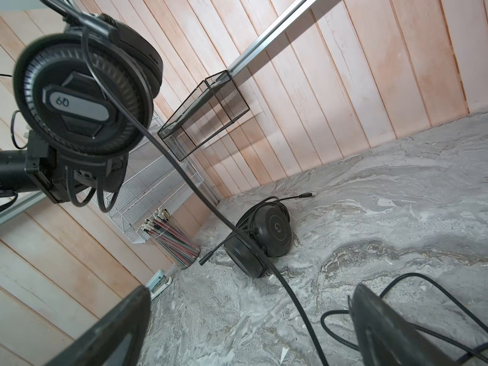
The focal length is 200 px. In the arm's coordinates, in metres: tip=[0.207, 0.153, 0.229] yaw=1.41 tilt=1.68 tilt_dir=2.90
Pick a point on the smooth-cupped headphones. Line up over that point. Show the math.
Smooth-cupped headphones: at (264, 223)
Going straight down, the gripper lands: below the picture
Gap right in the picture ≈ -0.048 m
Gap up in the picture ≈ 0.285 m
Picture right, in the arm's axes = (cos(yaw), sin(yaw)) = (cos(1.41), sin(1.41)) = (0.160, 0.987)
Picture up, in the arm's axes = (-sin(yaw), cos(yaw)) = (-0.987, 0.160)
Move = gap right * picture right + gap up * picture up = -0.048 * (0.160, 0.987) + 0.285 * (-0.987, 0.160) = (-0.289, -0.002) m
Target = tip + move = (0.207, 0.153) + (-0.289, -0.002) = (-0.082, 0.151) m
Distance to move = sqrt((-0.289)^2 + (-0.002)^2) = 0.289 m
Lined up to begin with (within 0.02 m)? 0.289 >= 0.02, so no
